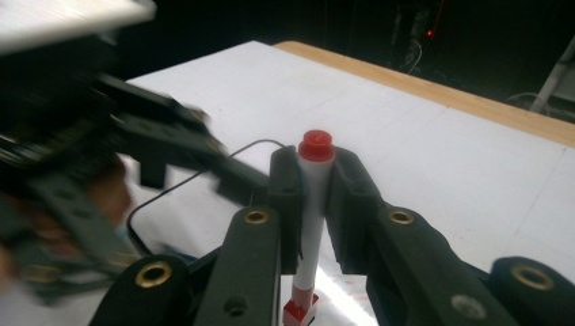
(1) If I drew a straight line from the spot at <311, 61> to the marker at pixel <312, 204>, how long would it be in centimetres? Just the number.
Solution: 44.3
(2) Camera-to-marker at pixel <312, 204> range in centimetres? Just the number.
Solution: 9.6
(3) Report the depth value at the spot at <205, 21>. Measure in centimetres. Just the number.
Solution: 107.3
